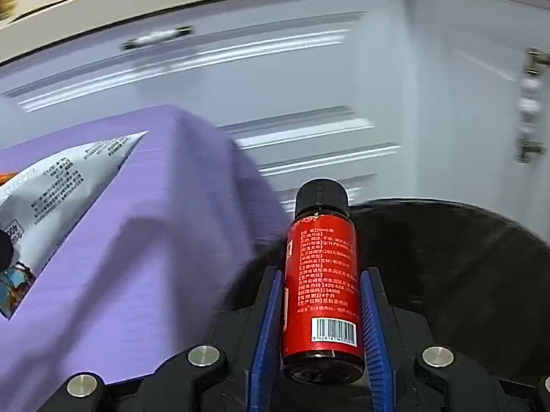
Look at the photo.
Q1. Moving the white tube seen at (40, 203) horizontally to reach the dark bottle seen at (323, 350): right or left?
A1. right

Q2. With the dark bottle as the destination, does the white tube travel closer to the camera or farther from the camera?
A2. closer

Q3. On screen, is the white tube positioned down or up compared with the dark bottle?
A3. up

